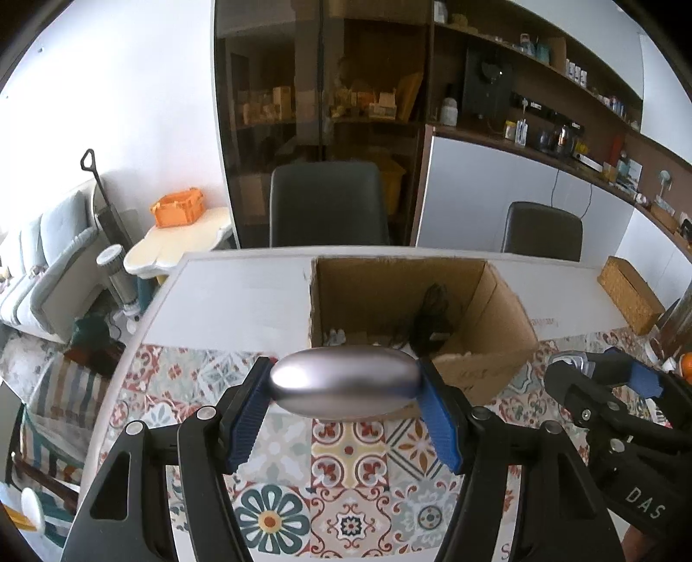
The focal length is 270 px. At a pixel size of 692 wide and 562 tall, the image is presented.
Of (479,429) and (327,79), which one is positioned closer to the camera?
(479,429)

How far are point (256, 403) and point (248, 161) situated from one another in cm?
118.5

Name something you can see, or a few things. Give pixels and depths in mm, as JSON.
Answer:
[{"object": "cardboard box", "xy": [485, 311], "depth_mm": 332}]

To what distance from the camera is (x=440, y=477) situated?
0.252 meters

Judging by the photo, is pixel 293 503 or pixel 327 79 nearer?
pixel 293 503

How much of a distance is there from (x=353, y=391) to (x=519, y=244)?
2.453ft

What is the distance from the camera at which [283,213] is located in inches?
33.28

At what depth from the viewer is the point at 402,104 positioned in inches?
34.01

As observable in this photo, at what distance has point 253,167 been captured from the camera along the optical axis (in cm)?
103.7

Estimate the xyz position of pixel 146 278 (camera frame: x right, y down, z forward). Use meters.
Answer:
(-0.974, -0.079, 1.056)

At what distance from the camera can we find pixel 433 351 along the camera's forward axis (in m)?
0.358

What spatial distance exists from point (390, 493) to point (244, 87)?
4.286 ft

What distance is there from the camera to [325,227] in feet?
2.885

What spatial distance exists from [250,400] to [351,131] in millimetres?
1137

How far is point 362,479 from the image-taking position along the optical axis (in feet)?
0.842

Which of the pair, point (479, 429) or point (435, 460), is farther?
point (435, 460)

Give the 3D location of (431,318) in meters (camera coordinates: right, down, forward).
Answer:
(0.114, 0.032, 0.329)

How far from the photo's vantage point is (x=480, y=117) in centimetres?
98.5
